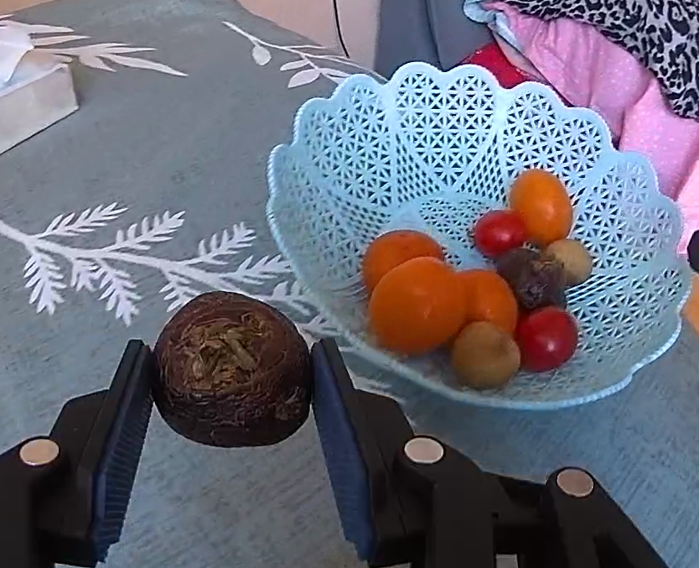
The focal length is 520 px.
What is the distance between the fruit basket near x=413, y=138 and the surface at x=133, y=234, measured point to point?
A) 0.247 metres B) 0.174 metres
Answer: B
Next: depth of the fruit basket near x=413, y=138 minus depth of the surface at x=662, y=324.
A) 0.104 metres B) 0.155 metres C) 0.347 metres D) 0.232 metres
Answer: A
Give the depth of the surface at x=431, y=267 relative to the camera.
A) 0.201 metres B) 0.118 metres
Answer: A
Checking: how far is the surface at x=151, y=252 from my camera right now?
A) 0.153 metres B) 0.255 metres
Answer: B
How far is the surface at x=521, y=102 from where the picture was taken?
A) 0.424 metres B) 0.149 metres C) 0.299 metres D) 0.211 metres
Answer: C
